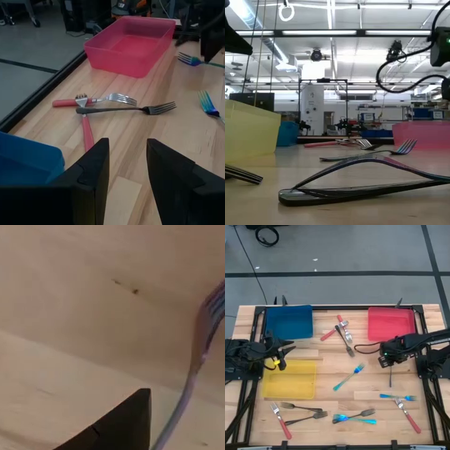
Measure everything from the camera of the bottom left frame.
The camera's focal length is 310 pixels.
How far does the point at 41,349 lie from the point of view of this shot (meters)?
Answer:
0.133 m
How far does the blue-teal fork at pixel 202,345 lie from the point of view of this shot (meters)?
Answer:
0.116 m
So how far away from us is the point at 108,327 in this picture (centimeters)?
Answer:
12.4 cm
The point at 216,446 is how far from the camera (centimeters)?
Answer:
12.5 cm
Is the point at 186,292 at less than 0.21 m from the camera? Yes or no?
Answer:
yes
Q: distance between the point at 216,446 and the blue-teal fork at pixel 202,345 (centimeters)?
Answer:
4.6 cm
